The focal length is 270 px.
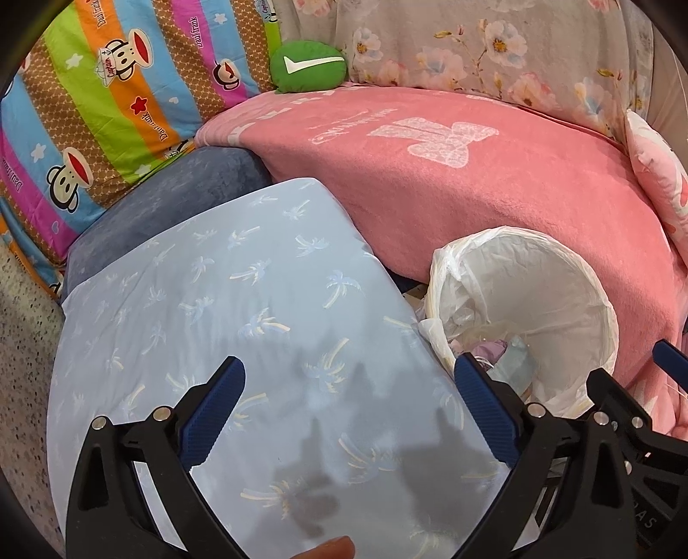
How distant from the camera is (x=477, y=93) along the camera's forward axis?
707mm

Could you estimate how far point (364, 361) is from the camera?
231 mm

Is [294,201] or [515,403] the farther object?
[294,201]

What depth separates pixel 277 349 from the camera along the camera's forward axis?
25.0 cm

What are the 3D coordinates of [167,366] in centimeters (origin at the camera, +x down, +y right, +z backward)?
(10.0, -21.4, -24.4)

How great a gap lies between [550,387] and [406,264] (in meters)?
0.341

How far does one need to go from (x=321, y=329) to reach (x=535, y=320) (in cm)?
34.1

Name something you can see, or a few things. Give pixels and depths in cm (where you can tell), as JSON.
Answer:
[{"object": "striped monkey-print quilt", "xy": [107, 107]}, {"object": "floral cloth", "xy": [494, 43]}, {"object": "dark blue cushion", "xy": [180, 193], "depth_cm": 59.5}]

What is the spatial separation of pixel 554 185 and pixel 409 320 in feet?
1.169

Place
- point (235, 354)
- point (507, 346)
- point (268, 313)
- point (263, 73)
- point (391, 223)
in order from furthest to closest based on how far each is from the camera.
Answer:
point (263, 73), point (391, 223), point (507, 346), point (268, 313), point (235, 354)

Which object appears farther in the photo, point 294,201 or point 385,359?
point 294,201

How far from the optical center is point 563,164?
0.367 meters

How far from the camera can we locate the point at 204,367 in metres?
0.242

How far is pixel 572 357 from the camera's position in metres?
0.259

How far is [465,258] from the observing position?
0.301 m

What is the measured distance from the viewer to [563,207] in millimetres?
288

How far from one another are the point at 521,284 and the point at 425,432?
0.281m

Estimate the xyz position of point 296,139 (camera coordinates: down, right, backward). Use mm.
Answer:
(-319, -120, -528)
